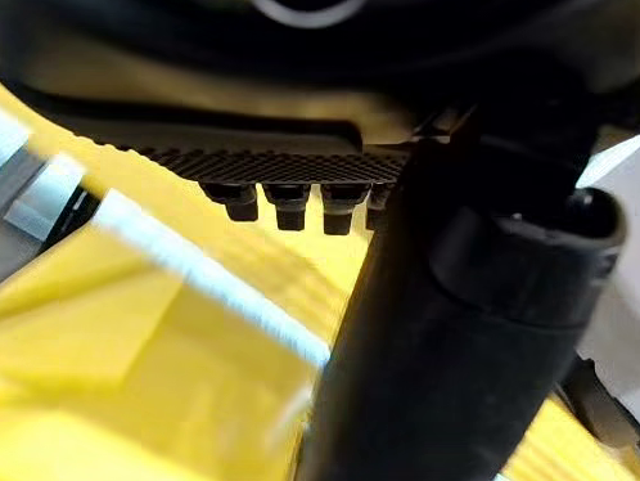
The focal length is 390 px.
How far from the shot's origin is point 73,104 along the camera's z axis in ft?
0.19

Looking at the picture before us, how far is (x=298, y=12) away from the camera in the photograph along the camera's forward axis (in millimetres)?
53

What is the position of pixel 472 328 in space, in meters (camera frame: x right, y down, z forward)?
(0.026, 0.015, 0.065)

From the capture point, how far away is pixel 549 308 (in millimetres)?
61

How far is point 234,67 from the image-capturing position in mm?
60

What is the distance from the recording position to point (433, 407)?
72 mm

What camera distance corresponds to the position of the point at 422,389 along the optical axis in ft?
0.23

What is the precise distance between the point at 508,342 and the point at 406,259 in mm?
22

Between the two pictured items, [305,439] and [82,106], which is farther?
[305,439]

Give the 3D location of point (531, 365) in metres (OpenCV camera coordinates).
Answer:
(0.036, 0.021, 0.066)

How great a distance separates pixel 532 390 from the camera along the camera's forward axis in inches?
2.66

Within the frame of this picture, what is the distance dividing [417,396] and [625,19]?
0.07m

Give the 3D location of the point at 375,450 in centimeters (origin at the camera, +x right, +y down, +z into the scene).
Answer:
(1.1, 4.1, 7.4)

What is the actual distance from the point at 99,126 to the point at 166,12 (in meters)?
0.02

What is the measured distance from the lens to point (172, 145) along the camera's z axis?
7.1 cm

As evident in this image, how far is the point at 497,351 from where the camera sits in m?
0.07

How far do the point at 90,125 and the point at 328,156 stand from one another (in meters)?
0.04

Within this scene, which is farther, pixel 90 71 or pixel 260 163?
pixel 260 163

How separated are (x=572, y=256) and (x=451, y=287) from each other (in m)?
0.02
